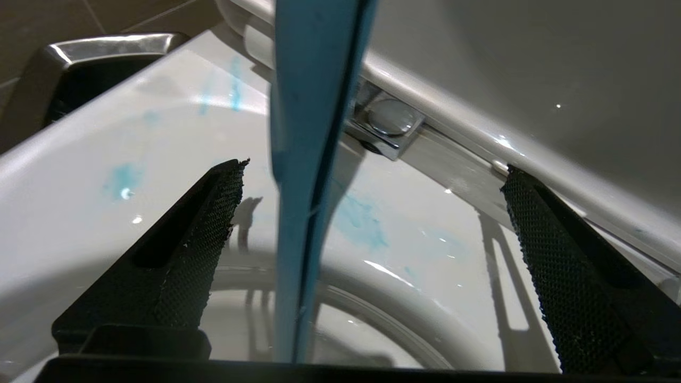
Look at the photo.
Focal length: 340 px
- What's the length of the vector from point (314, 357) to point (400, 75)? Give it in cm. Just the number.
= 16.6
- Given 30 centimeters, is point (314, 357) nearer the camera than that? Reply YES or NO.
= YES
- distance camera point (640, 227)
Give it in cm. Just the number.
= 10.6
